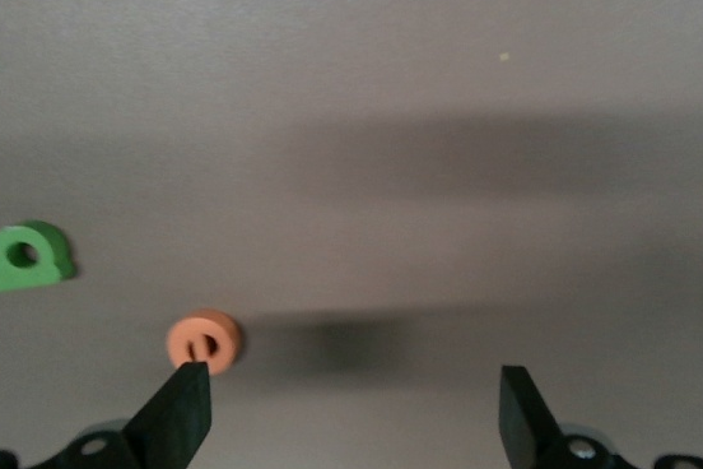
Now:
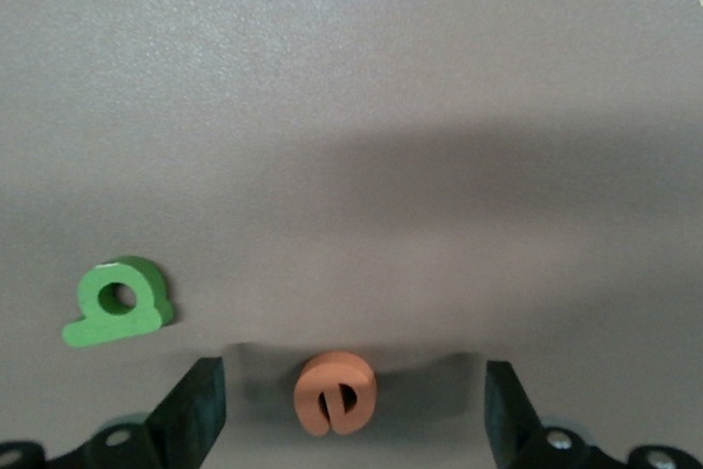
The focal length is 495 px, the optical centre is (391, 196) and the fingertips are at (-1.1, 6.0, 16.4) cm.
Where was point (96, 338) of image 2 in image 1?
[3, 286]
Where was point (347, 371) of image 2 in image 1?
[210, 325]
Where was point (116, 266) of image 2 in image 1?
[22, 229]
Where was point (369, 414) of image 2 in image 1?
[228, 359]
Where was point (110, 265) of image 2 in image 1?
[16, 228]
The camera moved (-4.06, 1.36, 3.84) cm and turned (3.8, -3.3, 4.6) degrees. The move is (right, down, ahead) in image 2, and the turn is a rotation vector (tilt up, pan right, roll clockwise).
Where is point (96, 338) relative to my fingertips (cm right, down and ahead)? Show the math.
Match in image 1: (3, 286)
Lens distortion: small
With the camera's turn undone = (3, 286) rotated by (-3.8, 3.3, -4.6) degrees = (51, 345)
Disparity in x = 51 − 96 = -45 px
Pixels from centre = 51 − 391 = -340 px
Depth = (focal length × move right − pixels from centre × move ahead) ÷ disparity = (495 × (-4.06) − (-340) × 3.84) ÷ (-45) = (-2009.7 − (-1305.6)) ÷ (-45) = -704.1 ÷ (-45) = 15.6 cm
Right of the camera = (x − centre x) × depth ÷ focal length = (96 − 391) × 15.6 ÷ 495 = -9.3 cm
Down from the camera = (y − centre y) × depth ÷ focal length = (338 − 196) × 15.6 ÷ 495 = 4.5 cm
From the fingertips = (right, down, depth) − fingertips = (-9.3, 4.5, 15.6) − (-1.1, 6.0, 16.4) = (-8.2, -1.5, -0.8) cm
If I closed now, would that point be between the fingertips? no
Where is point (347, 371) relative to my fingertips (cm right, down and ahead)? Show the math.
Match in image 1: (210, 325)
Lens distortion: small
With the camera's turn undone = (210, 325) rotated by (-3.8, 3.3, -4.6) degrees = (250, 371)
Disparity in x = 250 − 347 = -97 px
Pixels from centre = 250 − 391 = -141 px
Depth = (focal length × move right − pixels from centre × move ahead) ÷ disparity = (495 × (-4.06) − (-141) × 3.84) ÷ (-97) = (-2009.7 − (-541.44)) ÷ (-97) = -1468.26 ÷ (-97) = 15.1 cm
Right of the camera = (x − centre x) × depth ÷ focal length = (347 − 391) × 15.1 ÷ 495 = -1.3 cm
Down from the camera = (y − centre y) × depth ÷ focal length = (371 − 196) × 15.1 ÷ 495 = 5.3 cm
From the fingertips = (right, down, depth) − fingertips = (-1.3, 5.3, 15.1) − (-1.1, 6.0, 16.4) = (-0.2, -0.7, -1.3) cm
If I closed now, would that point be between the fingertips? yes
